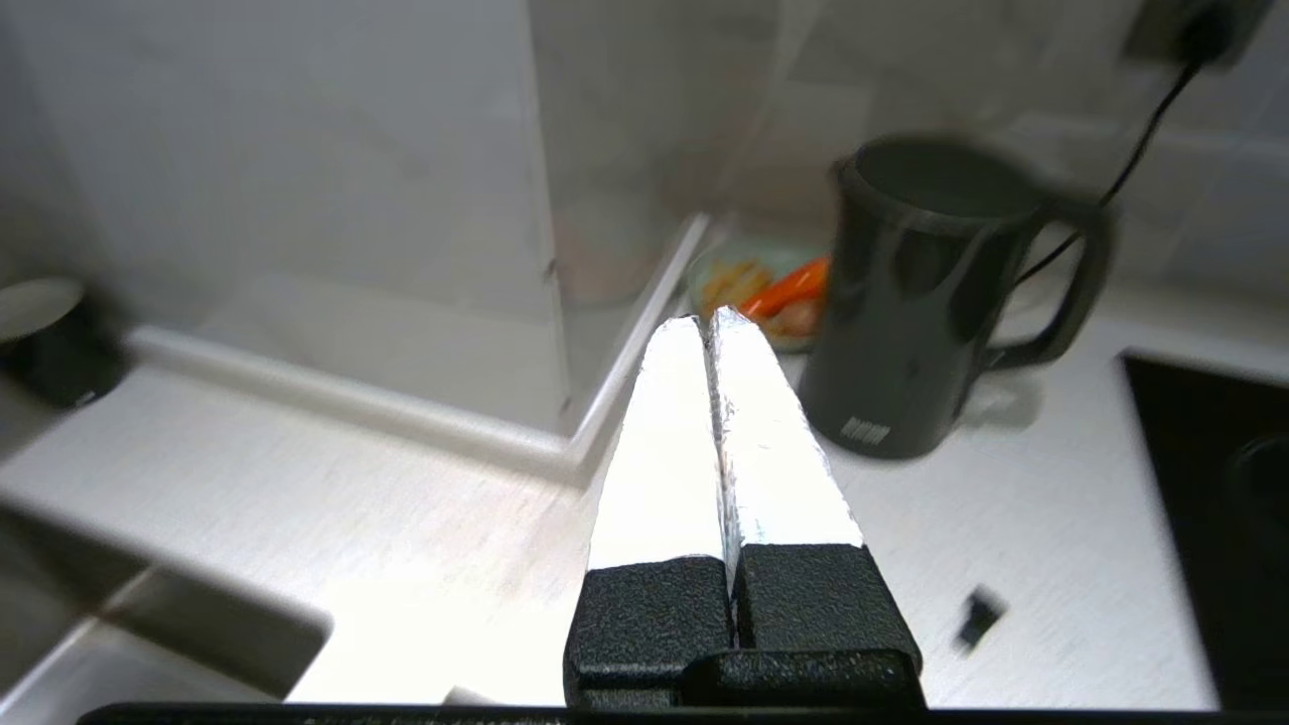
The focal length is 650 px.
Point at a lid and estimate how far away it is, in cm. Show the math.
Location: (933, 172)
Edges: (855, 156), (1041, 197)
Apparent span = √((1041 - 855)² + (197 - 156)²) = 190 px
Actual span ≈ 12.2 cm
Depth = focal length × actual span / apparent span = 650 × 12.2 / 190 = 41.7 cm
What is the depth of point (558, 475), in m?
0.55
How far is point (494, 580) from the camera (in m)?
0.49
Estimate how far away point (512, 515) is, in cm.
53.9
